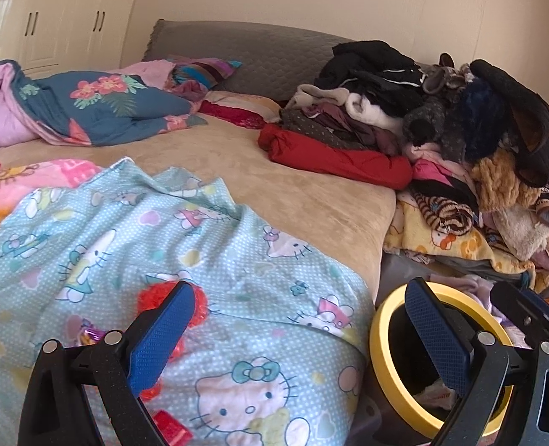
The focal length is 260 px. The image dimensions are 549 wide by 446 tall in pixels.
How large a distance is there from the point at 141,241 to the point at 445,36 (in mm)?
1814

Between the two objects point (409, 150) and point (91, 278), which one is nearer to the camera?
point (91, 278)

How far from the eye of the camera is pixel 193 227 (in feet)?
1.286

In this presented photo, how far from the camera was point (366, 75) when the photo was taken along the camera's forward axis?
840mm

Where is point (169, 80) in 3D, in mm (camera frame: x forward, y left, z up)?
(1176, 588, 763)

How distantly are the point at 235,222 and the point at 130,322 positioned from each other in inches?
9.13

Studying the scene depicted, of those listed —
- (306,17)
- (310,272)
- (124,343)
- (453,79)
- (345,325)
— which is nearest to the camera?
(124,343)

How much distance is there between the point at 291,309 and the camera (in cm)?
29.5

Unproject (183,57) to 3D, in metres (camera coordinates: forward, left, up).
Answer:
(1.507, 0.684, 1.179)

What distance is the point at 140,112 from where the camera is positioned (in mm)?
733

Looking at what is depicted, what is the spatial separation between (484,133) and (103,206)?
102.4 cm

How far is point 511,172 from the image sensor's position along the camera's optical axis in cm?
54.7

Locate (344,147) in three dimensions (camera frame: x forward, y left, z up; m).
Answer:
(0.825, -0.233, 0.255)

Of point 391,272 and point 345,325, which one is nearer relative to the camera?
point 345,325

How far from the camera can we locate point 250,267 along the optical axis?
0.350 m

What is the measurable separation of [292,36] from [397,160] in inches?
42.61

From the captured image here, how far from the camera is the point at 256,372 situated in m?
0.227

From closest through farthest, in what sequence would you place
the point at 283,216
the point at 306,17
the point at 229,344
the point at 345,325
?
the point at 229,344
the point at 345,325
the point at 283,216
the point at 306,17

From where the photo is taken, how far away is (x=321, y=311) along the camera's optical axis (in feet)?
0.994

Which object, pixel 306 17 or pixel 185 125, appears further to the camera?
pixel 306 17

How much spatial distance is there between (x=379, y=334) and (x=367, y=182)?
0.622m

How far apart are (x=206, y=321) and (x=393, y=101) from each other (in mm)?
909

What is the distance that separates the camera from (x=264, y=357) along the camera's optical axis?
0.243 metres
